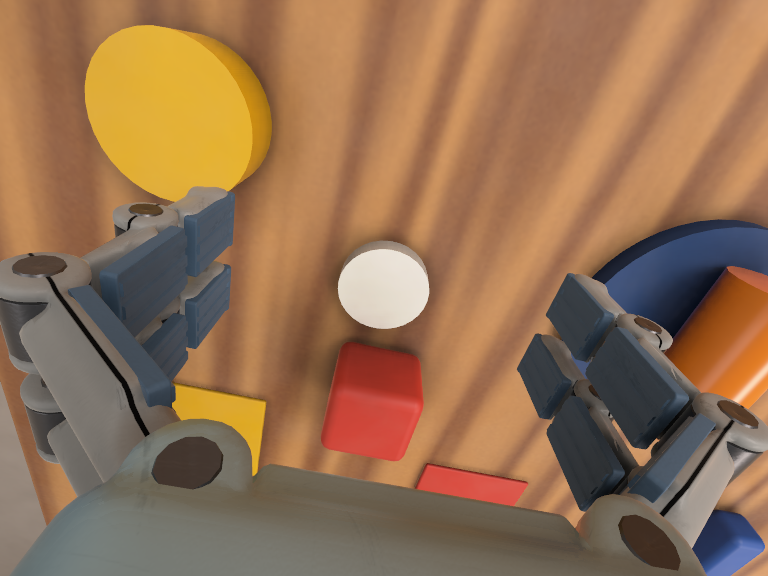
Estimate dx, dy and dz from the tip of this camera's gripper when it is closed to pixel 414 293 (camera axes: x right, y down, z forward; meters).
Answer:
(0.017, 0.003, 0.108)

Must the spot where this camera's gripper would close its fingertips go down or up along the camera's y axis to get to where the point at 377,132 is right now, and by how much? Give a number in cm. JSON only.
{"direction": "up", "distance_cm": 8.9}

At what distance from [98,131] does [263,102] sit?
0.082m

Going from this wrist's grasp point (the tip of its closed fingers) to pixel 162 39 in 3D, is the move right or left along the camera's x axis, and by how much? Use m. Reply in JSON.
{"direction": "left", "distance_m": 0.102}

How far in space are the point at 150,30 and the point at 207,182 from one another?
2.66 inches

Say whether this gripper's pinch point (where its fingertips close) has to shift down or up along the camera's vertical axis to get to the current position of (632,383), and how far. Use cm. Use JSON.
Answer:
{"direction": "down", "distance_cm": 2.4}

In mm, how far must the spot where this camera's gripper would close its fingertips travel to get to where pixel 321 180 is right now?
117

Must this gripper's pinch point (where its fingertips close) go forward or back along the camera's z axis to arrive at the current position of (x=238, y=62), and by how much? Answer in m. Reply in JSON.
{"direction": "forward", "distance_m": 0.049}

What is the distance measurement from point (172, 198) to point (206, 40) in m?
0.079

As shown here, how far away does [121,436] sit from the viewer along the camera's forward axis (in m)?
0.055

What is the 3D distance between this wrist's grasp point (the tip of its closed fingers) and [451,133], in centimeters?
12.0

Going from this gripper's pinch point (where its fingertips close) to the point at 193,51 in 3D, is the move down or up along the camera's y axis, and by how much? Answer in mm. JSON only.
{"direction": "up", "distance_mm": 107}

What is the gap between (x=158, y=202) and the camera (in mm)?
246

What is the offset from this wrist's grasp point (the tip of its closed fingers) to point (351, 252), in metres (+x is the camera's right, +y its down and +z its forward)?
(-0.025, -0.024, 0.110)

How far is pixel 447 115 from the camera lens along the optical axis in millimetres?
217

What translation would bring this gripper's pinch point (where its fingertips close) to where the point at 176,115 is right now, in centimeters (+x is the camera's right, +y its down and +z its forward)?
(-10.3, -8.4, 4.0)

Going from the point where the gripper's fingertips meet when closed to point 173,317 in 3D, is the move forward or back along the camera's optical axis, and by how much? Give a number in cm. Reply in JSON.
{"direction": "back", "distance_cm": 3.6}

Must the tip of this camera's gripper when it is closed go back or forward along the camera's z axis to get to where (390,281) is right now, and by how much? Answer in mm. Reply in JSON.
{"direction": "forward", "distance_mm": 104}

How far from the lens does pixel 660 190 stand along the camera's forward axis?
23.4 cm

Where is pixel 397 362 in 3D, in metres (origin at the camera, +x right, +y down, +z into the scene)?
(0.010, 0.053, 0.280)
